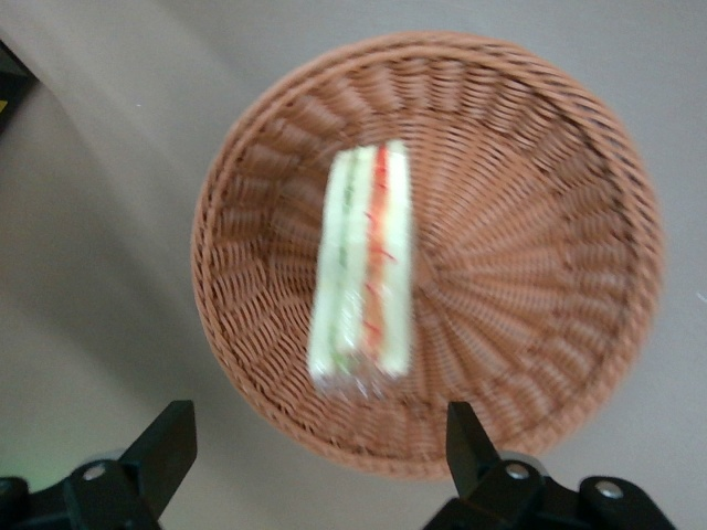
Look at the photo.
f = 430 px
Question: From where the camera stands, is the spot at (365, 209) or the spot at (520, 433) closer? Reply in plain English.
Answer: Looking at the spot at (365, 209) and the spot at (520, 433), what sits nearer the lens is the spot at (365, 209).

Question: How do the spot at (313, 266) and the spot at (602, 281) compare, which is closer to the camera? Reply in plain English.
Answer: Between the spot at (313, 266) and the spot at (602, 281), the one that comes first in depth is the spot at (602, 281).

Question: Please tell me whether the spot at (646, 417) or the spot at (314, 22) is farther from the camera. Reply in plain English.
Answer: Ranking the spot at (646, 417) and the spot at (314, 22) by depth, the farther comes out as the spot at (646, 417).

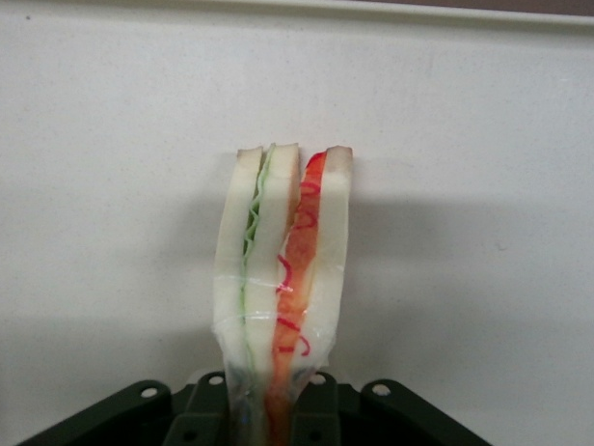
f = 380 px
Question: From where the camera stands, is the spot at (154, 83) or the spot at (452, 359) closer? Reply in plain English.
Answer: Looking at the spot at (154, 83) and the spot at (452, 359), what sits nearer the lens is the spot at (154, 83).

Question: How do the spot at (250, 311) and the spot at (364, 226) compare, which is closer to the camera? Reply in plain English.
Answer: Between the spot at (250, 311) and the spot at (364, 226), the one that comes first in depth is the spot at (250, 311).

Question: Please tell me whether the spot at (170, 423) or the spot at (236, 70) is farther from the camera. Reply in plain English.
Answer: Ranking the spot at (170, 423) and the spot at (236, 70) by depth, the farther comes out as the spot at (236, 70).

